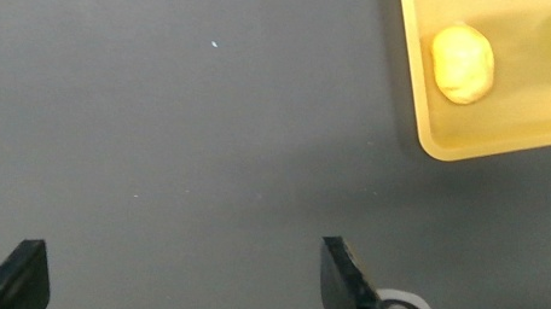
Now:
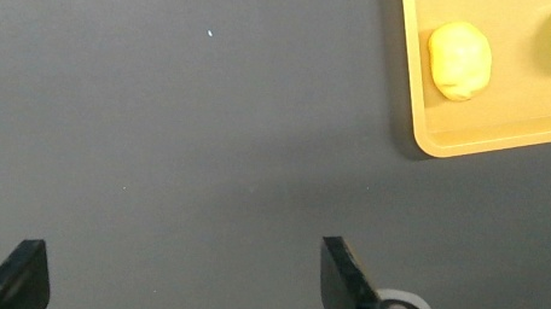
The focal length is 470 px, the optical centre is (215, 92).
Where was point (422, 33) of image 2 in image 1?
[423, 37]
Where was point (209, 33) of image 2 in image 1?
[214, 44]
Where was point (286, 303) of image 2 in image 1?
[297, 308]
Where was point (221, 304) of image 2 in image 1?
out of view
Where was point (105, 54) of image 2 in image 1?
[114, 67]
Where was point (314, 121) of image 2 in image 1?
[319, 127]
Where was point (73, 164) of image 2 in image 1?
[86, 174]
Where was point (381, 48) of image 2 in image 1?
[383, 54]
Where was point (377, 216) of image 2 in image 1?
[386, 221]
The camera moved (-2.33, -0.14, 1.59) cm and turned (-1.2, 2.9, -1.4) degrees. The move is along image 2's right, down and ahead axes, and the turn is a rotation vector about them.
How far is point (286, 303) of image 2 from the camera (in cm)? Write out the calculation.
Same point in image 1: (297, 308)
Lens distortion: small
Without the rotation = (297, 308) rotated by (1.2, -2.9, 1.4) degrees = (267, 296)
Parallax in x = 267 − 286 = -19 px
Pixels from centre = 267 − 215 = 52 px
Depth = (focal length × move right − pixels from centre × move ahead) ÷ parallax = (470 × (-2.33) − 52 × 1.59) ÷ (-19) = (-1095.1 − 82.68) ÷ (-19) = -1177.78 ÷ (-19) = 62.0 cm
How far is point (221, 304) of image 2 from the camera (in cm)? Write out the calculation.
Same point in image 1: out of view, so can't triangulate
Depth ≈ 61.2 cm
